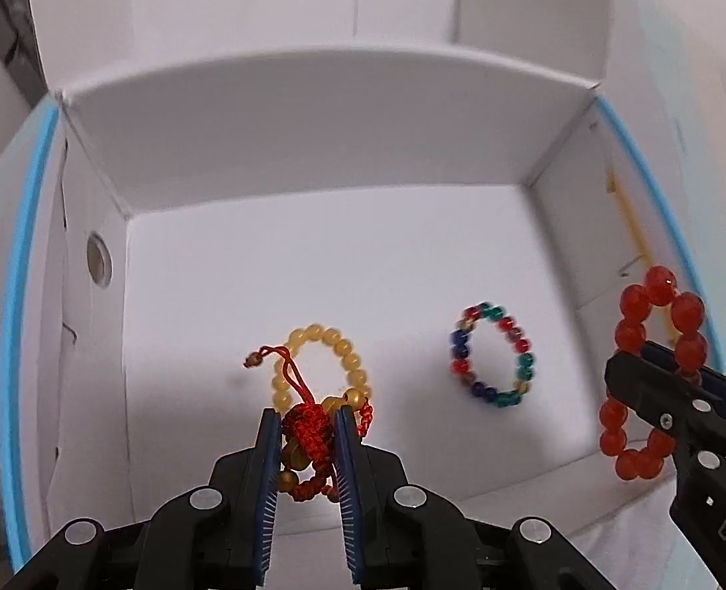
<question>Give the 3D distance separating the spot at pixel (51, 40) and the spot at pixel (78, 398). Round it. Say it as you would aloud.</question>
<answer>nineteen centimetres</answer>
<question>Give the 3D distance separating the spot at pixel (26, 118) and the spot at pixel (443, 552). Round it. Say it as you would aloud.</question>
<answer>ninety-two centimetres</answer>
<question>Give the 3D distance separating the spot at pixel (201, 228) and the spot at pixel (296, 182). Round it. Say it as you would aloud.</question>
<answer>seven centimetres</answer>
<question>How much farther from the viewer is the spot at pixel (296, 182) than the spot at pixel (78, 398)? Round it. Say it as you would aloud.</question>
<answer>twelve centimetres</answer>
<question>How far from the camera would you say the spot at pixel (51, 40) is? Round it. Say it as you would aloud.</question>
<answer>fourteen centimetres</answer>
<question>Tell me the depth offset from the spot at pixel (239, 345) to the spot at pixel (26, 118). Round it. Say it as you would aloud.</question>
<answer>thirty-one centimetres</answer>
